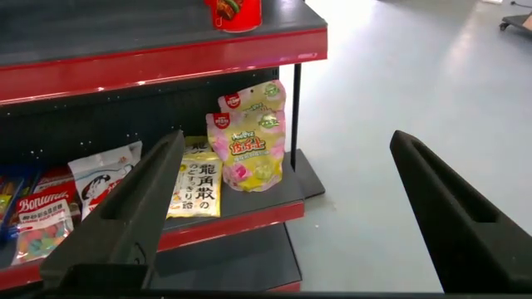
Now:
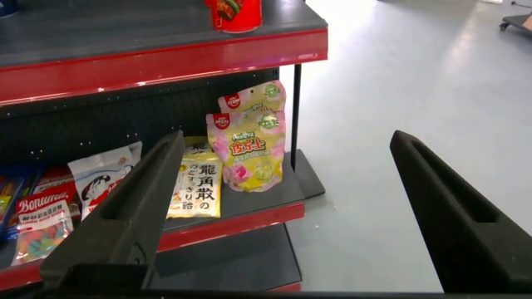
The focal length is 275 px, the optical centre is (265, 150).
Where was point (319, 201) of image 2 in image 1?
[319, 200]
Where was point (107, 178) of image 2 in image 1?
[107, 177]
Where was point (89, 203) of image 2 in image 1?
[89, 202]
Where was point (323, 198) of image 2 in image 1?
[323, 197]
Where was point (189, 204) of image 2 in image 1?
[189, 204]
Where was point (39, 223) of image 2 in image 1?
[39, 222]
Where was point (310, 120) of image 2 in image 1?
[310, 119]
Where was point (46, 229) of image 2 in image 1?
[47, 229]
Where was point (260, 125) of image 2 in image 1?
[260, 125]
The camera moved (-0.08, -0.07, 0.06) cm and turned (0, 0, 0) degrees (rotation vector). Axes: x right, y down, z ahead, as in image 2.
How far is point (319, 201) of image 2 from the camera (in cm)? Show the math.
Match in image 1: (319, 200)
Lens distortion: small
Without the rotation = (319, 200) rotated by (0, 0, 0) degrees = (319, 200)
Shift in y = 200 − 201 = -1 px, too small to triangulate
Estimated depth ≈ 126.5 cm
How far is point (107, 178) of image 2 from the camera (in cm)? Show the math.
Match in image 1: (107, 177)
Lens distortion: small
Without the rotation = (107, 177) rotated by (0, 0, 0) degrees = (107, 177)
Shift in y = 177 − 178 = -1 px, too small to triangulate
Estimated depth ≈ 66.3 cm
